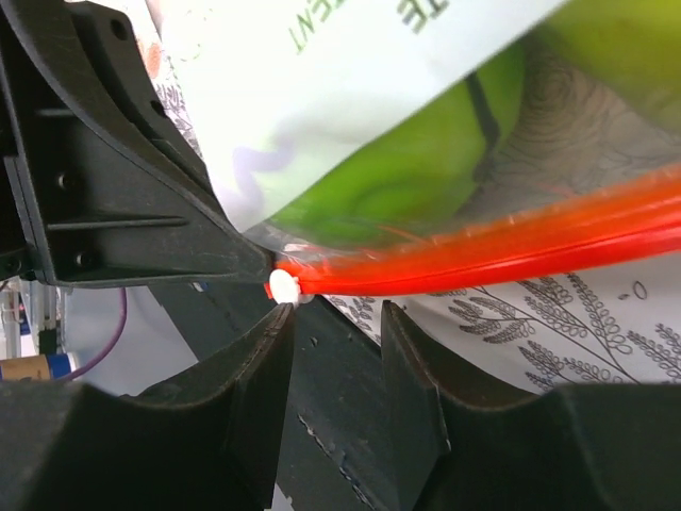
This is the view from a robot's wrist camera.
<question>Find the distance between the spot at column 500, row 326 and the camera. Answer in cm.</question>
<answer>13.2</answer>
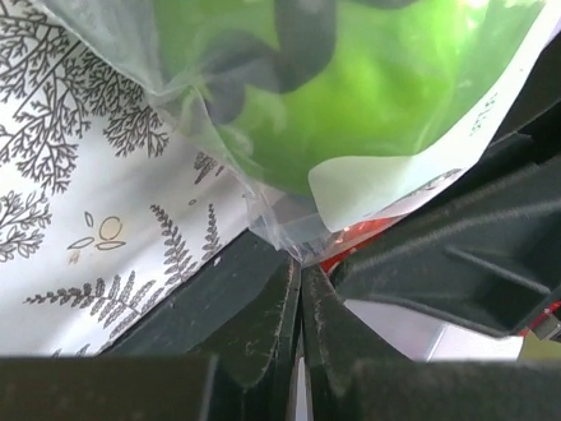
<question>Find the distance between the spot at column 161, row 185 and the camera. Answer in cm.</question>
<answer>15.4</answer>
